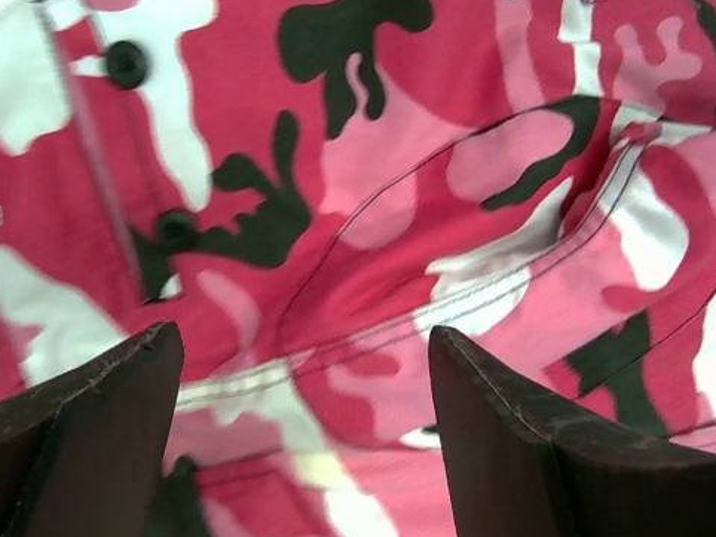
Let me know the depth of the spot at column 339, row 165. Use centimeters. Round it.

26

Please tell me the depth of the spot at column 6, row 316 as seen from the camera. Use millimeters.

256

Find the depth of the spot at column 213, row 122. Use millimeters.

250

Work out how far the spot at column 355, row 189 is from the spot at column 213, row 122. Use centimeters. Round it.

7

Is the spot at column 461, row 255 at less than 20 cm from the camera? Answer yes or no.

No

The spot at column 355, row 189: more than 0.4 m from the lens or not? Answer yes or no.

No

